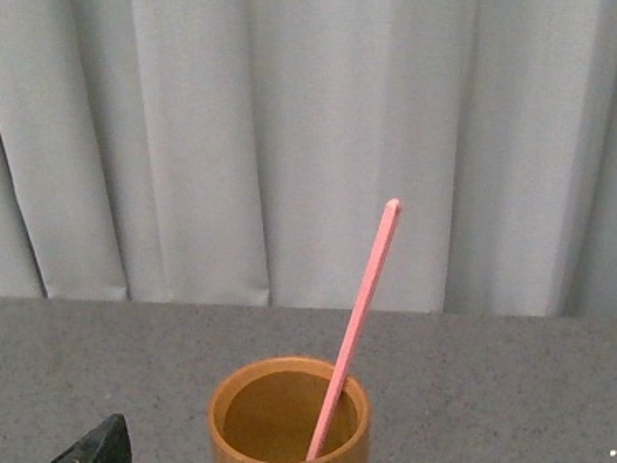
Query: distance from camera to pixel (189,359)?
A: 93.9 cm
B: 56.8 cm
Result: B
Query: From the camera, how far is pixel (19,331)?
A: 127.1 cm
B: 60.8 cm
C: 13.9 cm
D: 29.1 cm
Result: B
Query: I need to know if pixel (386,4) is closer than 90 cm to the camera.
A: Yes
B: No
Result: A
